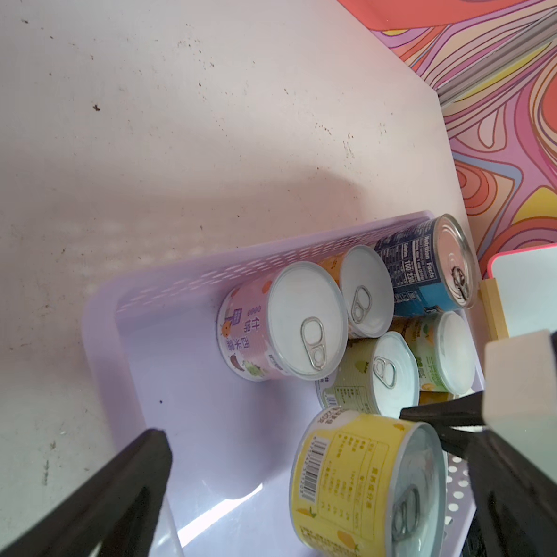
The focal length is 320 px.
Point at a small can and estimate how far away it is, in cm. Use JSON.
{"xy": [368, 471], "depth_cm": 16.8}
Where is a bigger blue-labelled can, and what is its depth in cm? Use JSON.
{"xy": [428, 255], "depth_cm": 27.0}
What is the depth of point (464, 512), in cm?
28.5
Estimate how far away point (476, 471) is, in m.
0.093
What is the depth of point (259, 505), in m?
0.224
